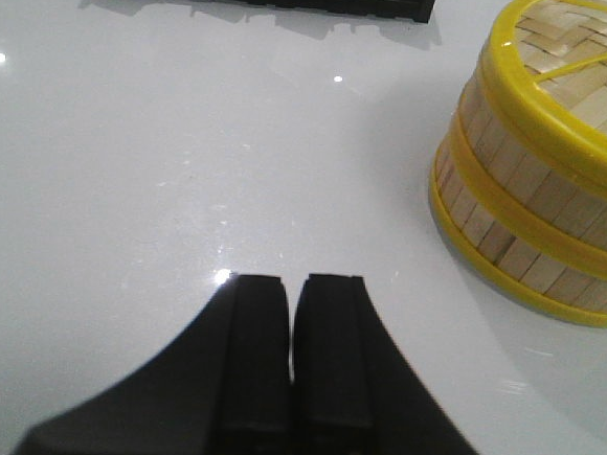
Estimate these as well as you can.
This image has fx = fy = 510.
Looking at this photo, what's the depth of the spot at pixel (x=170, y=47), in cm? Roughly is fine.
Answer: 53 cm
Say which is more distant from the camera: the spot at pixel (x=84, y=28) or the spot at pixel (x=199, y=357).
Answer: the spot at pixel (x=84, y=28)
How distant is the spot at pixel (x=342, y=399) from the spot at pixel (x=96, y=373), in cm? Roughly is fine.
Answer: 28 cm
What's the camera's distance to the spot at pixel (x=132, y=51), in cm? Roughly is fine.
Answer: 52 cm
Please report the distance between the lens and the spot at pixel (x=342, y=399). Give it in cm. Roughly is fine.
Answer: 8 cm
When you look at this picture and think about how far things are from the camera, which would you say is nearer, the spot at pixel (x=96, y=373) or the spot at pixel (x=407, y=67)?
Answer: the spot at pixel (x=96, y=373)
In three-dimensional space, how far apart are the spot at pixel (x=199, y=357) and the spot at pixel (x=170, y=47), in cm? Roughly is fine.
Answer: 51 cm
